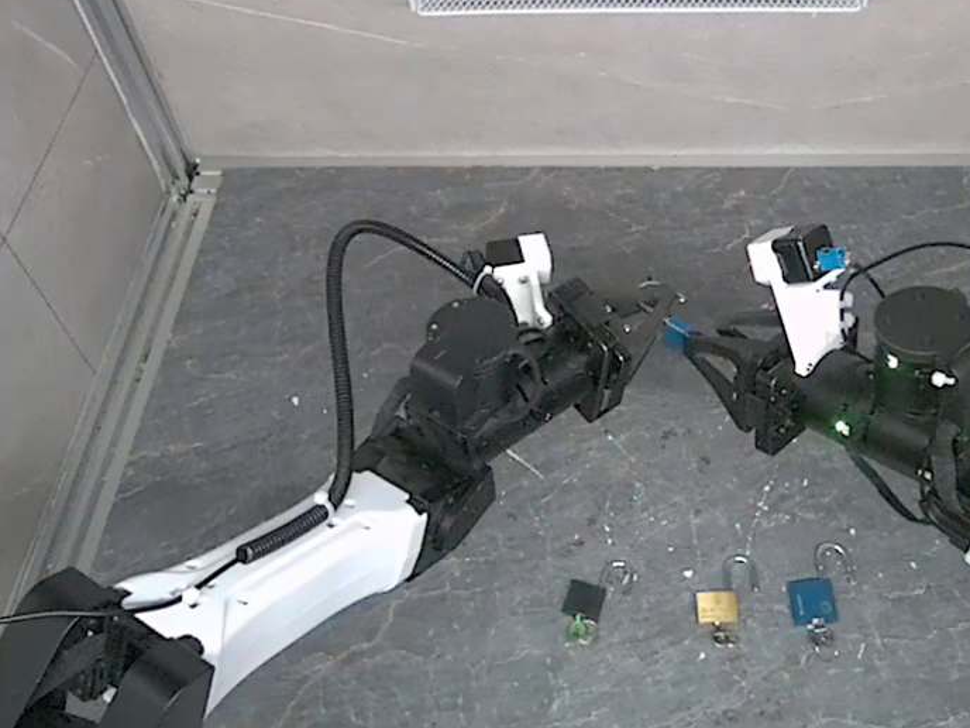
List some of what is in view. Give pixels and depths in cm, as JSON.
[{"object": "teal blue padlock", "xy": [812, 597], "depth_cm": 88.7}, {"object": "black padlock", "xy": [582, 601], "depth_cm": 88.3}, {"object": "brass padlock", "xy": [721, 604], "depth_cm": 89.6}]
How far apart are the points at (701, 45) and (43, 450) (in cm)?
79.6
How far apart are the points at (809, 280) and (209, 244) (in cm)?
78.1
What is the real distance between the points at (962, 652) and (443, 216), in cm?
69.9
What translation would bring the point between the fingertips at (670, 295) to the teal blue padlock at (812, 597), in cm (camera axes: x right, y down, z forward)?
12.7, 26.4, 9.3
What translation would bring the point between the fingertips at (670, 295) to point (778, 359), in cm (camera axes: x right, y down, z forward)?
6.7, 3.8, -10.9
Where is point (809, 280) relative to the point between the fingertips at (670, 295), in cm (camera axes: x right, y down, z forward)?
8.1, -1.6, -14.7
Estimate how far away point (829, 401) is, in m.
0.660
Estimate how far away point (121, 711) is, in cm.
42.9
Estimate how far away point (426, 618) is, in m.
0.888
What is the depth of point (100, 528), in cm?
94.7
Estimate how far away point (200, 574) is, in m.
0.499
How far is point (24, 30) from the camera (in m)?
0.968
